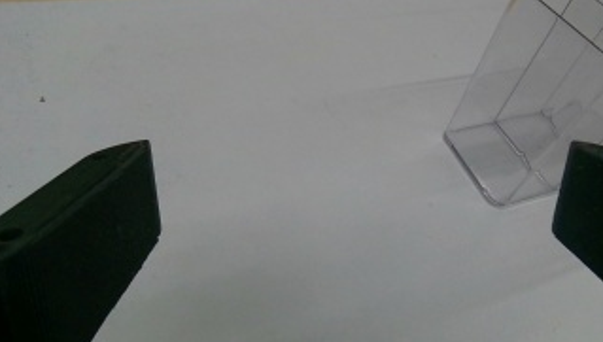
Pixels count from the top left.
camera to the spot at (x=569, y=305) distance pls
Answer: 19.3 cm
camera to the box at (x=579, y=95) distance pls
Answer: 16.2 cm
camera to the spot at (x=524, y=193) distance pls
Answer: 22.4 cm
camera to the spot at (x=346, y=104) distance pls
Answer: 26.4 cm
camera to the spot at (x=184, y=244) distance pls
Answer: 19.7 cm
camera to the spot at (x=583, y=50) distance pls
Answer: 15.4 cm
